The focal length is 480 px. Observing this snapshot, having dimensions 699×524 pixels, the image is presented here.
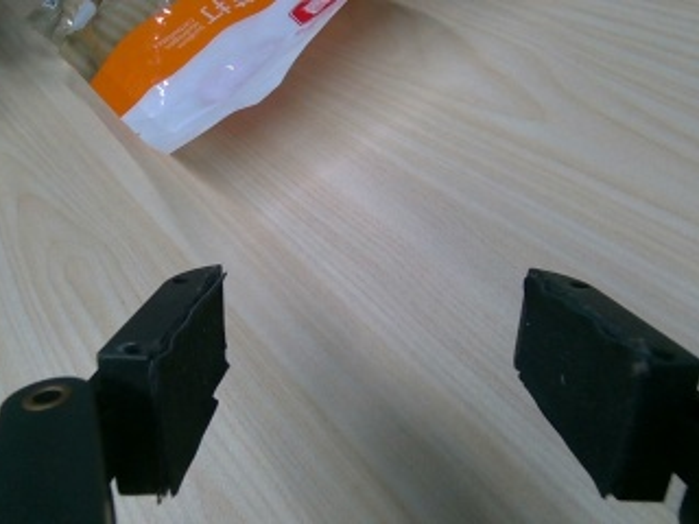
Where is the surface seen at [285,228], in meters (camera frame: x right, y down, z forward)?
(-0.024, -0.012, 0.172)

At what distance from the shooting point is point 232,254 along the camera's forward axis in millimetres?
170

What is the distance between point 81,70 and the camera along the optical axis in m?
0.22

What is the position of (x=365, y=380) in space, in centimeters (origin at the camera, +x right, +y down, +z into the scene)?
(0.5, 3.5, 14.0)

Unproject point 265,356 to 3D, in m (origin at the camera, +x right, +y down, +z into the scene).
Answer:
(-0.027, 0.030, 0.148)

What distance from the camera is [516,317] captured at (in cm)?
14.3

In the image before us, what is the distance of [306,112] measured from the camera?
20.0 centimetres

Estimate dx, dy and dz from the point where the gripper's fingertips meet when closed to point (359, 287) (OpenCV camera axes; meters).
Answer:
(0.000, 0.002, 0.043)

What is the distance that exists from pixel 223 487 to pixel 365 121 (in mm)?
141

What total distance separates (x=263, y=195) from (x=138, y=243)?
0.169 feet

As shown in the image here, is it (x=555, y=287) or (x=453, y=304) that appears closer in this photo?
(x=555, y=287)

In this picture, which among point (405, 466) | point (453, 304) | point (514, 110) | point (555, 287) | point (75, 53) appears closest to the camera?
point (555, 287)

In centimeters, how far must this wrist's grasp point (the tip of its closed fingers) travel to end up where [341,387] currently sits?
4.1

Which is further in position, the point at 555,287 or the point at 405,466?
the point at 405,466

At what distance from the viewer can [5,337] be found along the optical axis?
0.17 meters

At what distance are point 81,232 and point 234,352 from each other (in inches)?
3.55

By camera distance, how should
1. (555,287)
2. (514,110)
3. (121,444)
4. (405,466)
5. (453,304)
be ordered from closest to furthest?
(121,444), (555,287), (405,466), (453,304), (514,110)

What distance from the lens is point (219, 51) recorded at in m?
0.20

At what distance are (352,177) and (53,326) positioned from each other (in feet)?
0.40

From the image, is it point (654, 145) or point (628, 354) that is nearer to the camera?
point (628, 354)

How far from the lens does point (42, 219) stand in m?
0.19

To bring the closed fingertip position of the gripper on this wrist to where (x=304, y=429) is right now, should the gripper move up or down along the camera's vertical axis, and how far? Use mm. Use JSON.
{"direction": "down", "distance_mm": 41}

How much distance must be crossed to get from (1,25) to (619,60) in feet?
1.13

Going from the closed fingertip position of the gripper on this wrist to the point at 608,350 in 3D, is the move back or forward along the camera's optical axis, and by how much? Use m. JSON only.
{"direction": "back", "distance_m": 0.039}

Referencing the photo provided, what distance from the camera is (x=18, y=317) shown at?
0.17m

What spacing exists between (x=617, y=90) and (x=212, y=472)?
19.2 cm

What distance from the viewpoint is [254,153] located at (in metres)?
0.19
